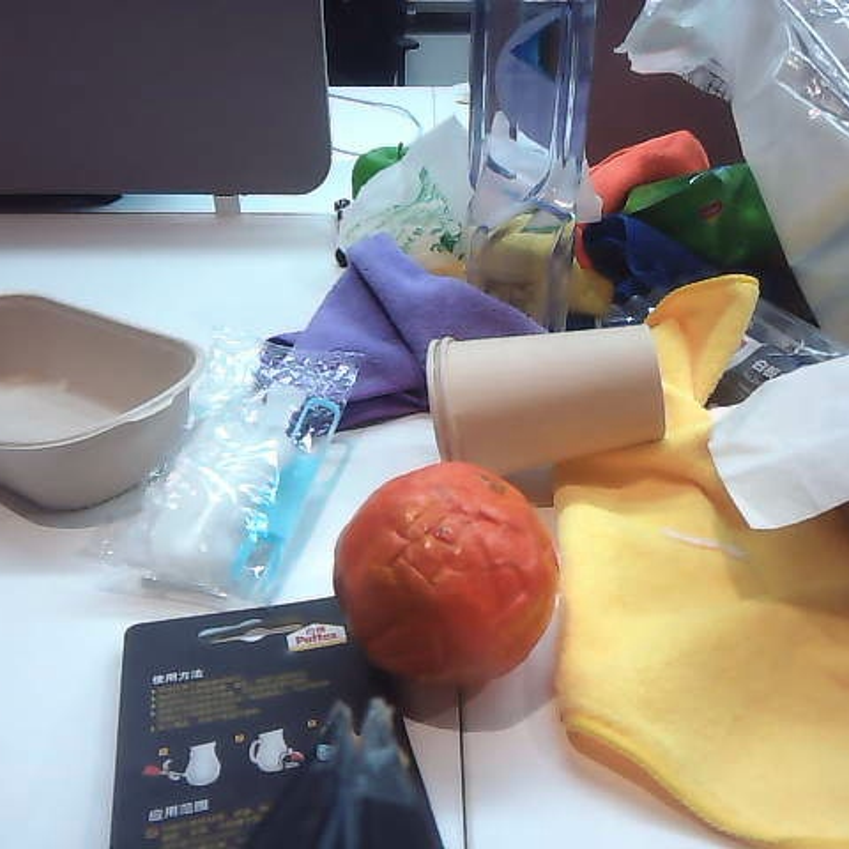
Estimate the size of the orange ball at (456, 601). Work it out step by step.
Actual size ≈ 7.2 cm
Endpoints: (408, 473), (486, 680)
Apparent size = sqrt((486 - 408)^2 + (680 - 473)^2) = 221 px
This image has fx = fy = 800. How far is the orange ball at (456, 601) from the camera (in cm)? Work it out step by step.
Depth = focal length * actual size / apparent size = 800 * 7.2 / 221 = 26.1 cm
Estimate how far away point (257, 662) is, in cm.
28.6
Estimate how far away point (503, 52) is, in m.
0.410
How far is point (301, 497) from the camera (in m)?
0.358
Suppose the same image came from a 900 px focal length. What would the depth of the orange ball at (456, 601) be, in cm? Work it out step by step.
Depth = focal length * actual size / apparent size = 900 * 7.2 / 221 = 29.3 cm
